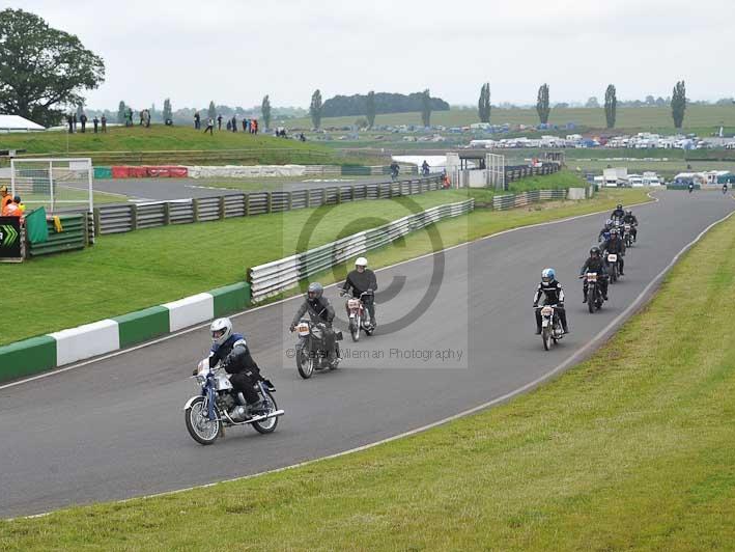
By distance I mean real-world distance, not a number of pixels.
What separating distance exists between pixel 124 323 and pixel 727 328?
13.5 meters

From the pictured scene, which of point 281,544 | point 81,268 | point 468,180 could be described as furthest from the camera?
point 468,180

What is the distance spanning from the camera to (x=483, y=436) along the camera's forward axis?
14911mm

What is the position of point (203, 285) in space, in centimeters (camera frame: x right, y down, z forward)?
(-464, 28, 3111)

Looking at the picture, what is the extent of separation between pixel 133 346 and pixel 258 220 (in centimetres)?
2264

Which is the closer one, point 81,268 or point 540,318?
point 540,318

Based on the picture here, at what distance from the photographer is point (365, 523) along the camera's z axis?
33.1 ft

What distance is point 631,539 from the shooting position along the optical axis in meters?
8.97

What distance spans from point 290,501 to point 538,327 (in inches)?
521

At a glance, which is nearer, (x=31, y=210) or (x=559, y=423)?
(x=559, y=423)

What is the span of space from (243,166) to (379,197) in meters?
22.6

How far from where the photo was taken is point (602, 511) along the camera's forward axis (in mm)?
9876

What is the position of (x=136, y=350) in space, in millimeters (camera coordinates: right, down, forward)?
(-4872, 1562, 23145)

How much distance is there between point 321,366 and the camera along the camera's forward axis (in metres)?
20.9

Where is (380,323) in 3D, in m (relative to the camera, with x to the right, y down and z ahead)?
(0.33, 1.15, 26.81)

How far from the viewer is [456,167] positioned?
72835 millimetres

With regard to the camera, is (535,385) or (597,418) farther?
(535,385)

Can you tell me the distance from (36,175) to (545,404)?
23880mm

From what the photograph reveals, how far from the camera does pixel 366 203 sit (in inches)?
2186

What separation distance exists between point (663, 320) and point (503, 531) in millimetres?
18382

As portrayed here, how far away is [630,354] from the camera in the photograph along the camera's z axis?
22415 millimetres

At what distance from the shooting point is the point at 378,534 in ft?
31.7

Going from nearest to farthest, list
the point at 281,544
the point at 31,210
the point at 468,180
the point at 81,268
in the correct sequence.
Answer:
the point at 281,544, the point at 81,268, the point at 31,210, the point at 468,180
